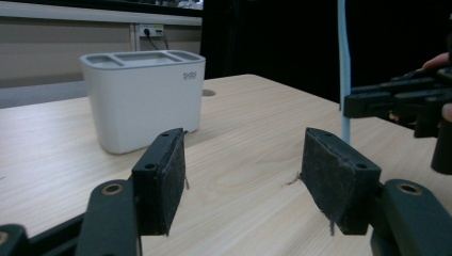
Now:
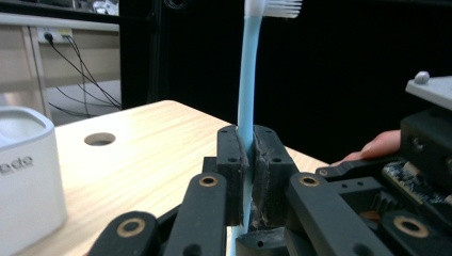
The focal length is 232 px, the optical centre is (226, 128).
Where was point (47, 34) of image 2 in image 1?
[146, 30]
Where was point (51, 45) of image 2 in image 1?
[148, 38]
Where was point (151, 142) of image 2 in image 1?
[242, 97]
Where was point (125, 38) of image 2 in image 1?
[206, 30]
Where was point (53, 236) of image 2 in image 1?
[193, 133]
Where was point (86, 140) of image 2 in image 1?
hidden
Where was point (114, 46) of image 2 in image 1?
[194, 39]
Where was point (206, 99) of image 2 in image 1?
hidden
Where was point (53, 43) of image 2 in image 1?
[150, 36]
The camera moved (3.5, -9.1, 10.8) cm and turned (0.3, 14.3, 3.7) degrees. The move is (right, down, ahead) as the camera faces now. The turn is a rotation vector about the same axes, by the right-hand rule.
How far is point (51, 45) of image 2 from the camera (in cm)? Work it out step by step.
Same point in image 1: (148, 38)
Lens distortion: small
Corrected for the turn = (148, 38) rotated by (-0.3, -14.3, -3.7) degrees = (70, 36)
Shift in x = 70 − 51 = 19 px
Pixels from centre = 70 − 226 = -156 px
Depth = (focal length × move right − pixels from centre × move ahead) / shift = (232 × 3.5 − (-156) × 10.8) / 19 = (812 − (-1684.8)) / 19 = 2496.8 / 19 = 131.4 cm
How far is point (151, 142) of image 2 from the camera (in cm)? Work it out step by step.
Same point in image 1: (242, 97)
Lens distortion: small
Corrected for the turn = (242, 97) rotated by (-0.3, -14.3, -3.7) degrees = (182, 99)
Shift in y = 99 − 142 = -43 px
Pixels from centre = 99 − 128 = -29 px
Depth = (focal length × move down − pixels from centre × move ahead) / shift = (232 × (-9.1) − (-29) × 10.8) / (-43) = (-2111.2 − (-313.2)) / (-43) = -1798 / (-43) = 41.8 cm
